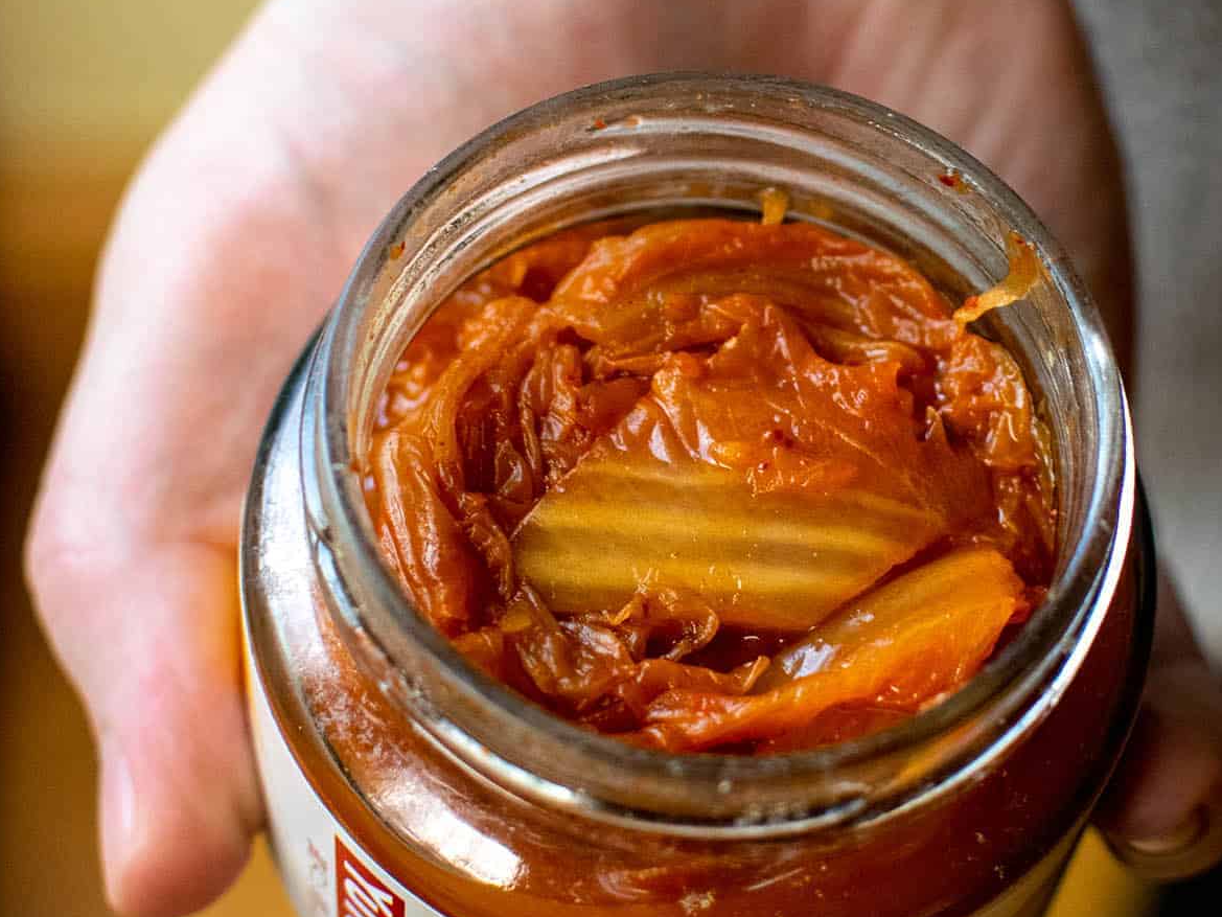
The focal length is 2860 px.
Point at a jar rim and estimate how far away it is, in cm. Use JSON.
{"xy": [702, 778], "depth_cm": 25.0}
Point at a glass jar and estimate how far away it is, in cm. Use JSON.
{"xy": [612, 829], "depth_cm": 25.7}
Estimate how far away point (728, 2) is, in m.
0.375
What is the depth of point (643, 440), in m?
0.279
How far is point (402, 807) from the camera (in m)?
0.270
